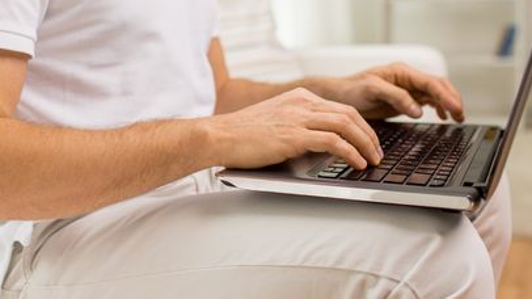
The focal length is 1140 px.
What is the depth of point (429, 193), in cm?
89.6
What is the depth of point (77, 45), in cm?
106.7
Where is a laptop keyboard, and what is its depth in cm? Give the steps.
Location: (410, 155)
Edge pixels: (317, 176), (469, 140)
Apparent size = sqrt((469 - 317)^2 + (176 - 140)^2) = 156 px
Physical size: about 14.6 cm
Distance from the camera = focal length * physical size / apparent size = 1140 * 14.6 / 156 = 106.7 cm
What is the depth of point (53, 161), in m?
0.938
